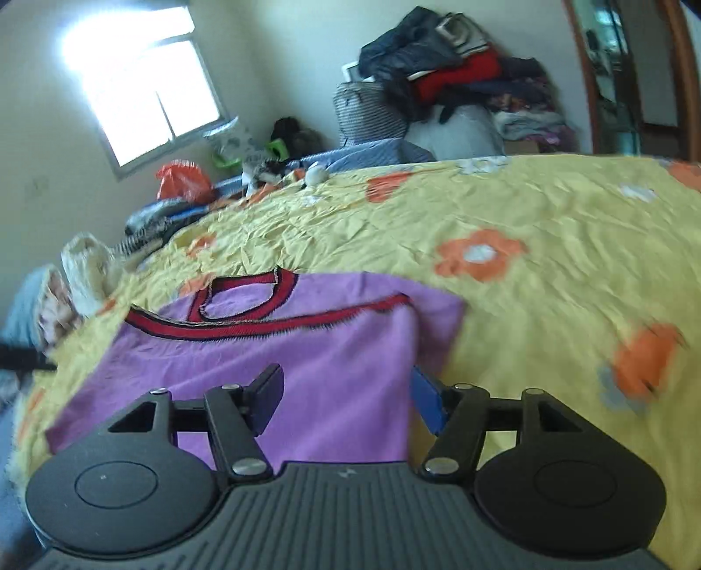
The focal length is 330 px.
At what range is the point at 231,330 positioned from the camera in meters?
0.341

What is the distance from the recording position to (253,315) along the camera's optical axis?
14.25 inches

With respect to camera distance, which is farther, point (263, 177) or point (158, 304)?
point (263, 177)

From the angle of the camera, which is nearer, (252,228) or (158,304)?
(158,304)

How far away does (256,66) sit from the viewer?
2549 mm

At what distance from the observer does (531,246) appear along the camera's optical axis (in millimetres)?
296

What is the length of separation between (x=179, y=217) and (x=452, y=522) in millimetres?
1367

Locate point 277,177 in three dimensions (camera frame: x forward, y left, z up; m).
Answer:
(1.036, 0.234, 0.394)

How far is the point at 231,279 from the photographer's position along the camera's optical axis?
0.458m

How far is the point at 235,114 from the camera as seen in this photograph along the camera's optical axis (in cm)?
249.1

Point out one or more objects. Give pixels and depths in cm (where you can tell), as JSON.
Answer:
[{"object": "orange bag", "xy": [182, 179], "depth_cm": 147.4}, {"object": "window", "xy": [148, 91]}, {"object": "bedsheet", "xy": [525, 210], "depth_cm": 35.6}]

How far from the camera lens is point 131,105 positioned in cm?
176.8

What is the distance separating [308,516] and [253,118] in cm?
318.9

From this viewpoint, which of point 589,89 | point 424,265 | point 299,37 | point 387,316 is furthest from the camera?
point 299,37

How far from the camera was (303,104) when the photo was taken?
2668 mm

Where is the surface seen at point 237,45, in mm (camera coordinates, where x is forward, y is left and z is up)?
(2337, 1048, 2387)

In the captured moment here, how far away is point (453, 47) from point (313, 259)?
67.46 inches

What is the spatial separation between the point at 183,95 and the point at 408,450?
115.24 inches
